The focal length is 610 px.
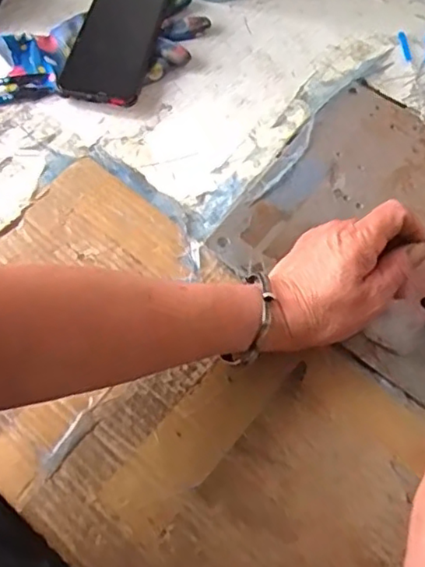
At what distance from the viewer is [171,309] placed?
35.1cm

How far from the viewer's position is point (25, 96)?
526 mm

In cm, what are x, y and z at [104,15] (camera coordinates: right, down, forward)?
(-10.6, -26.4, 56.6)

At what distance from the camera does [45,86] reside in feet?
1.731

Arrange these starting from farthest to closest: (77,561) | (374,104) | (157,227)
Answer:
(374,104)
(157,227)
(77,561)

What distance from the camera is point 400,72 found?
57.5cm

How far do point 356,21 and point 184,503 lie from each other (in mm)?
472

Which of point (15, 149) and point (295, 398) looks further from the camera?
point (15, 149)

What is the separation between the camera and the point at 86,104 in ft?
1.739

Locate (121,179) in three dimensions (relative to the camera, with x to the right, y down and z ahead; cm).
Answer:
(-7.7, -8.7, 50.3)

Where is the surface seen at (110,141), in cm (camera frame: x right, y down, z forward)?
(-8.9, -12.4, 52.0)

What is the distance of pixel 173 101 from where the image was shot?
54.5cm

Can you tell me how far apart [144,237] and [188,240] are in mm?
35

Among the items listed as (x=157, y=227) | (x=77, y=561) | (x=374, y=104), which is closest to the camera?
(x=77, y=561)

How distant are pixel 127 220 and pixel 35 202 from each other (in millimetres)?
76

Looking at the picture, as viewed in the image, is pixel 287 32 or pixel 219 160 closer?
pixel 219 160

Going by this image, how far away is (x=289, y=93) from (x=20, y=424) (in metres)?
0.363

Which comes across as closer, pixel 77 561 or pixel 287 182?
pixel 77 561

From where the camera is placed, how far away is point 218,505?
413 mm

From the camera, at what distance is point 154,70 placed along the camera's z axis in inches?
21.47

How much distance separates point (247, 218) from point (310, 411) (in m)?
0.149

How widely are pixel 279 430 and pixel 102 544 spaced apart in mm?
131

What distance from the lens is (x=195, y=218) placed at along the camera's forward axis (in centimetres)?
49.7
